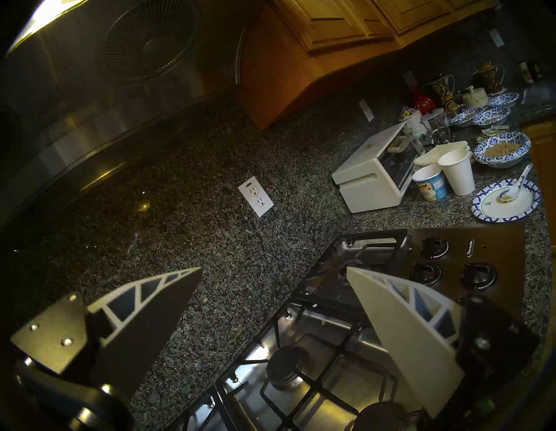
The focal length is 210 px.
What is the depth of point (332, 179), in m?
0.83
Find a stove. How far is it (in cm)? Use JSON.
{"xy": [317, 368], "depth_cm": 36.3}
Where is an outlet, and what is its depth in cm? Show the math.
Position in the image: (252, 190)
Endpoints: (245, 181), (266, 211)
Span in pixels = sqrt((266 - 245)**2 + (211 - 181)**2) = 37 px
Physical span ~ 11.1 cm
Depth = focal length * physical span / span in pixels = 210 * 11.1 / 37 = 63.0 cm
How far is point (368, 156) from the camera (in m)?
0.71
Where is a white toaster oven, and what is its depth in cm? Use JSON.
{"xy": [373, 180], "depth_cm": 68.9}
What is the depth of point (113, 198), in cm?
45.5
